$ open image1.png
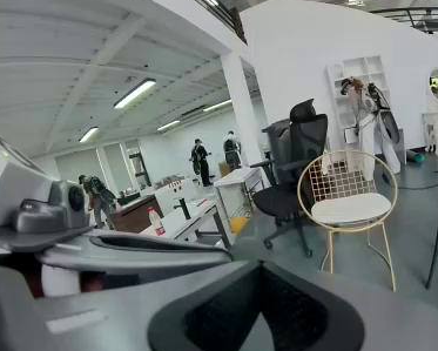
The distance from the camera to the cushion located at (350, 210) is 69 cm.
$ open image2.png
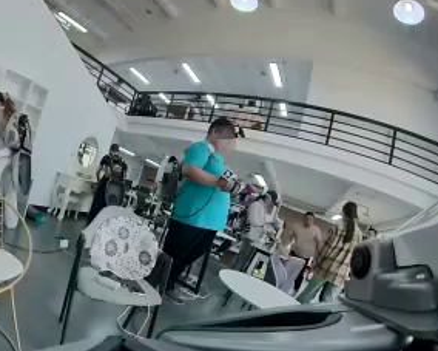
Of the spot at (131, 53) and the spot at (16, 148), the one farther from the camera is the spot at (131, 53).
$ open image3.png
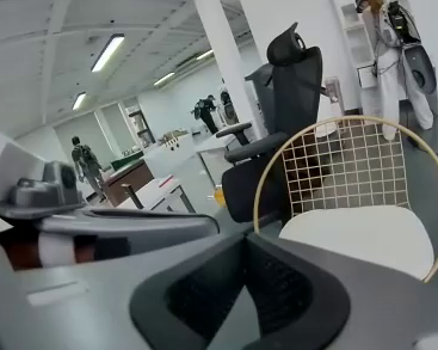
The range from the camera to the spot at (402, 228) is 32 cm.
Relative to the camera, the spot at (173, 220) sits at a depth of 10 cm.
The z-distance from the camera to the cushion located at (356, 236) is 39 cm.
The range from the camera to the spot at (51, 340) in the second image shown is 78 cm.
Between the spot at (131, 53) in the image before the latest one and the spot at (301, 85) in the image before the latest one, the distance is 407 cm.
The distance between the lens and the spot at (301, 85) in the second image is 545 cm.
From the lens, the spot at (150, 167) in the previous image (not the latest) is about 625 cm away.
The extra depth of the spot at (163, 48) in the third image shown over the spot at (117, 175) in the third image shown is 89 cm.
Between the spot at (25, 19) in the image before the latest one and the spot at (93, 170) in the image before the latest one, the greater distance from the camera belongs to the spot at (93, 170) in the image before the latest one.
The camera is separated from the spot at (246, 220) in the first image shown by 218 cm.
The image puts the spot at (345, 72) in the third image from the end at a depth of 221 cm.
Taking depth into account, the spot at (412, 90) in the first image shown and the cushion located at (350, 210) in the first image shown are 315 cm apart.
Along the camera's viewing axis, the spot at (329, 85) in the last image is 162 cm out.
